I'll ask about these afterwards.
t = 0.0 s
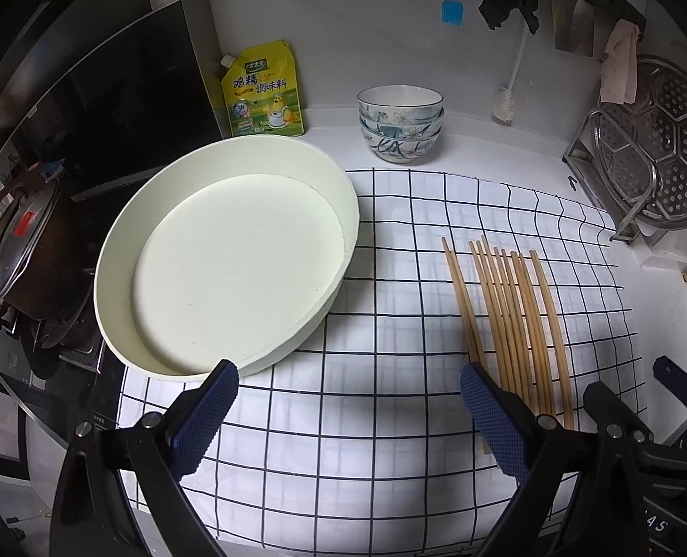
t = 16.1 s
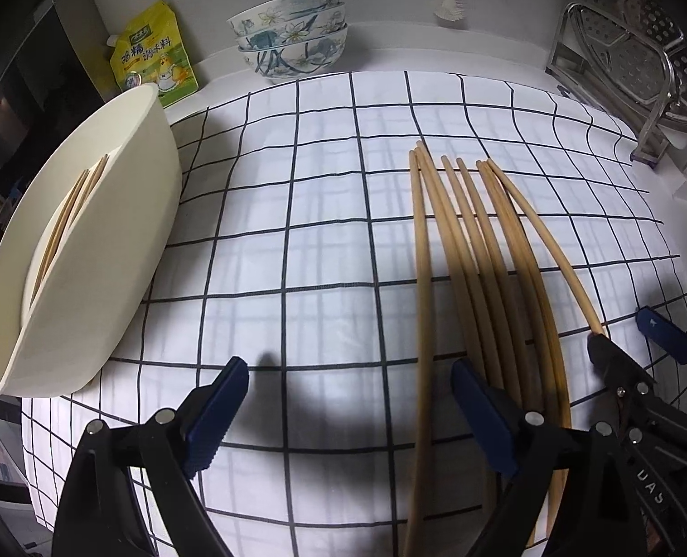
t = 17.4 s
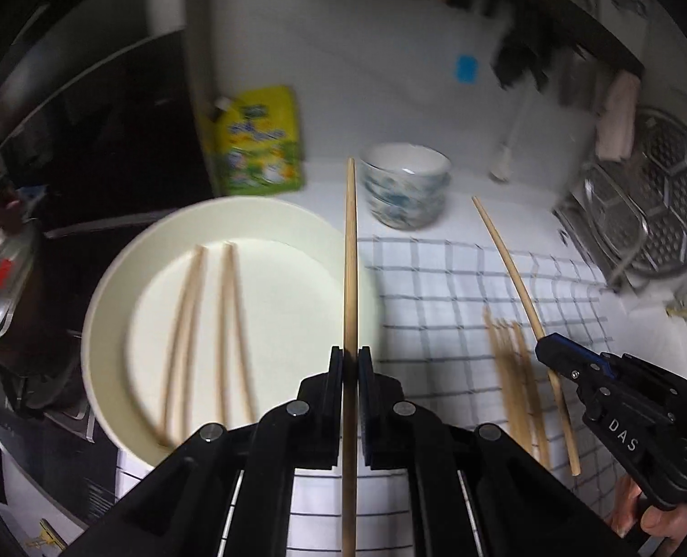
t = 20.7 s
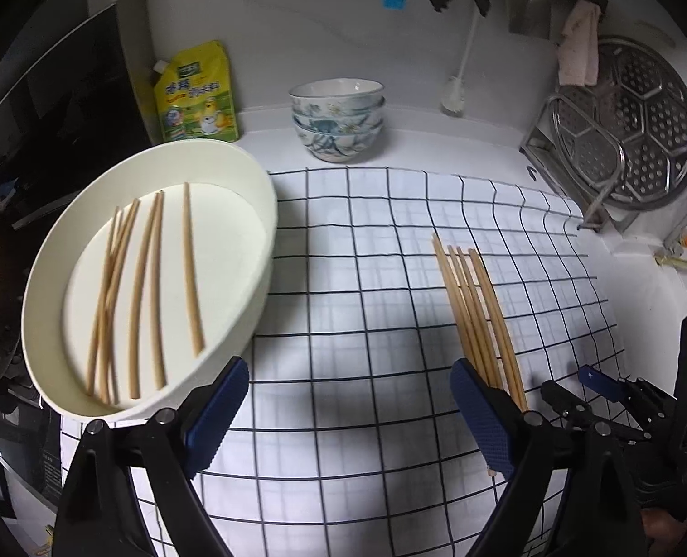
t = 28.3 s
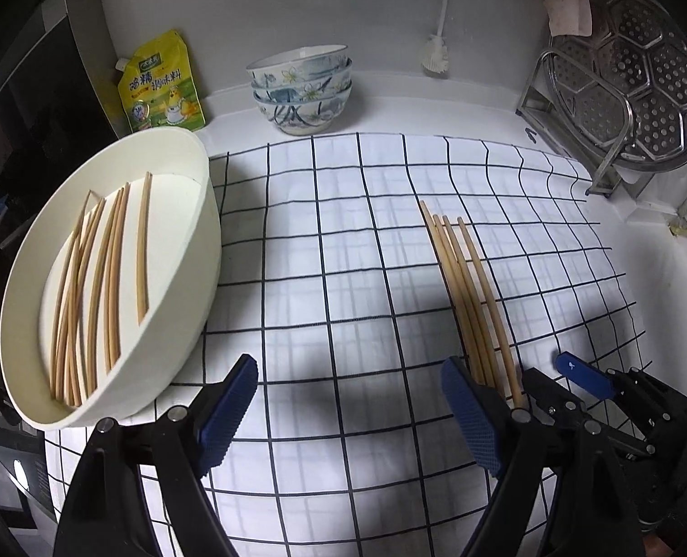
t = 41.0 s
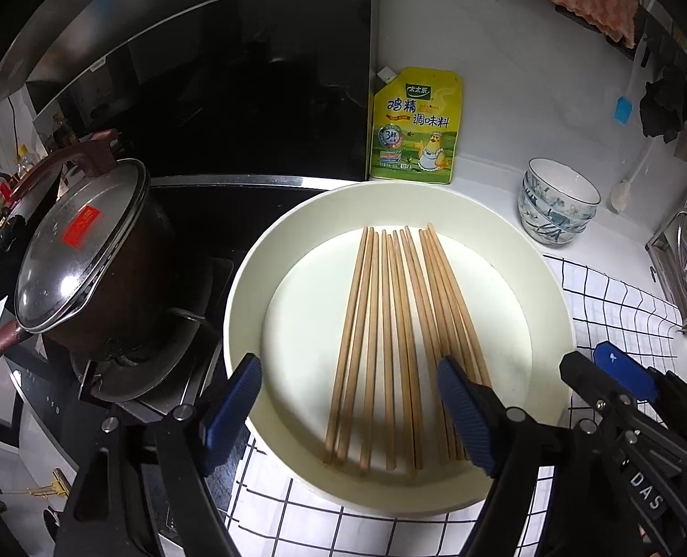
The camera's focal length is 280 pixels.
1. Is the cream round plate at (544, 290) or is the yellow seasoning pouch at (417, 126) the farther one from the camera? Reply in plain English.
The yellow seasoning pouch, by depth.
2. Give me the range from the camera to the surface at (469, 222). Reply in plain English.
Maybe 27.4cm.
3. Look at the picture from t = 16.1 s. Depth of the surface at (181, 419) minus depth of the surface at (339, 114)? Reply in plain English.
Around -12.9cm, I think.
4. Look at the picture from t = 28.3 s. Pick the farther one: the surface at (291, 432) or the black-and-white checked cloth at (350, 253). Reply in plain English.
The black-and-white checked cloth at (350, 253), it's more distant.
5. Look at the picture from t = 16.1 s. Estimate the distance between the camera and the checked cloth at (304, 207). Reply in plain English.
Looks like 16.2cm.
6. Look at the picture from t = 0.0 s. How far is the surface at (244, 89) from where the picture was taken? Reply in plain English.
35.4cm or so.
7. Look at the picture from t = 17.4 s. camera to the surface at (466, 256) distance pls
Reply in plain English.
Looks like 34.4cm.
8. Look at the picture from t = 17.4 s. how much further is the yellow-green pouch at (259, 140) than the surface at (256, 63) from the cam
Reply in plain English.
By about 7.9cm.
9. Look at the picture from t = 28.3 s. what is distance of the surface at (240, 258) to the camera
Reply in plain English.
It's 21.9cm away.
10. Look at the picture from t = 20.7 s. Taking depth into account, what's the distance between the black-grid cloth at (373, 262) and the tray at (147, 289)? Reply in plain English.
Best guess: 22.2cm.
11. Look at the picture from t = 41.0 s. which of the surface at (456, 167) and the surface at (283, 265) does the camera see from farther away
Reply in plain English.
That's the surface at (456, 167).
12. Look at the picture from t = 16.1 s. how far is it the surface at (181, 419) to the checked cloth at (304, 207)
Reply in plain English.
~13.1cm
